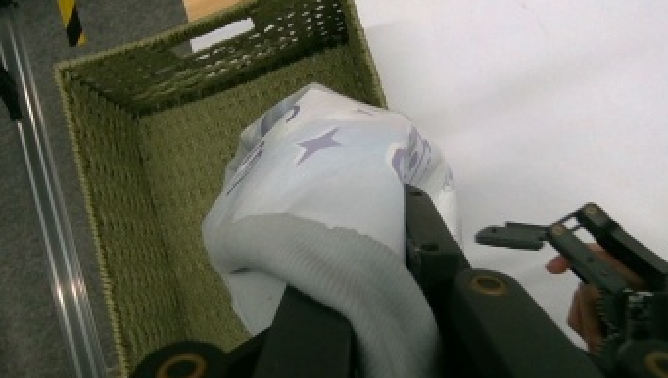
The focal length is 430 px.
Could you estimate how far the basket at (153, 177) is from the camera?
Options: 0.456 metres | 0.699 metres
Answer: 0.456 metres
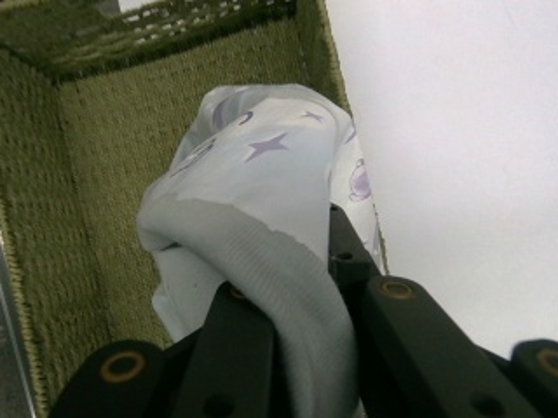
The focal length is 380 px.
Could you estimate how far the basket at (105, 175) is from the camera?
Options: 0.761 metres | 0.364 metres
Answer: 0.364 metres
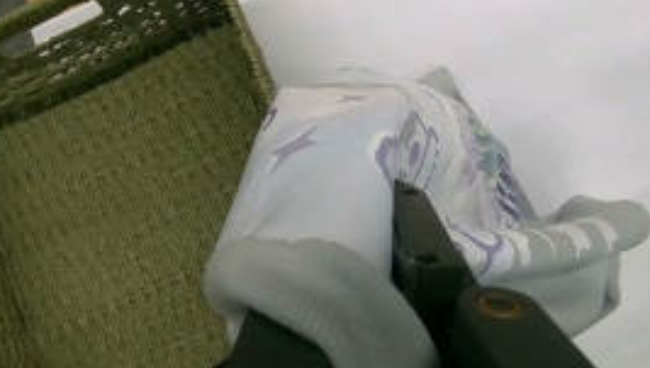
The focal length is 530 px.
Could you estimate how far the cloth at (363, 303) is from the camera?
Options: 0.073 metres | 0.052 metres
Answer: 0.073 metres
